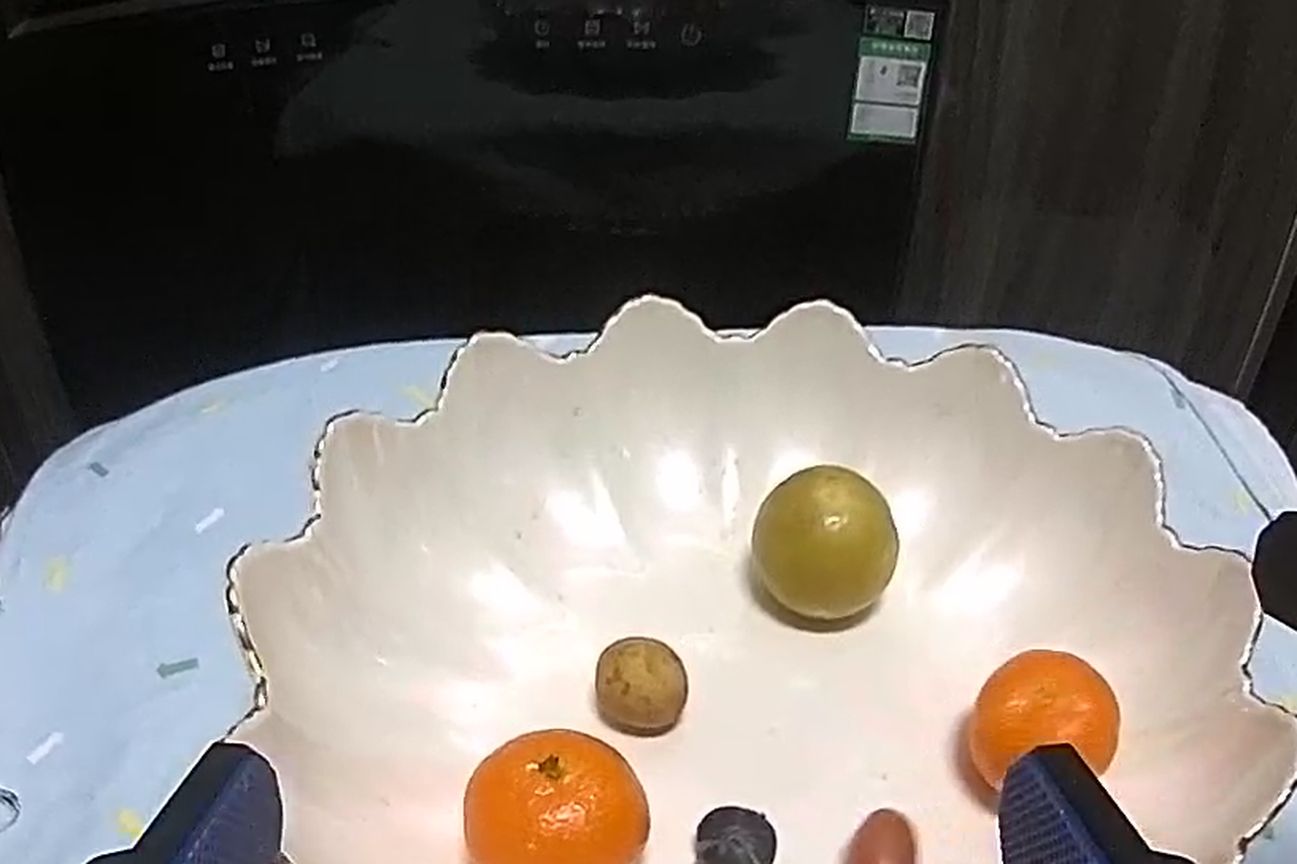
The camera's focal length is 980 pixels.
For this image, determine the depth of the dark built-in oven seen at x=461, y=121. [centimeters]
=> 52.6 centimeters
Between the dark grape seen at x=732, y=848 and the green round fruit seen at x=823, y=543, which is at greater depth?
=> the green round fruit
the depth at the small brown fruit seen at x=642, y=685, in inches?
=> 10.5 inches
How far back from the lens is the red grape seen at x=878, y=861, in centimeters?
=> 22.7 centimeters
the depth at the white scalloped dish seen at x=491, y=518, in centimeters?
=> 31.2 centimeters
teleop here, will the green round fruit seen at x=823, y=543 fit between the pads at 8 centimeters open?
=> yes
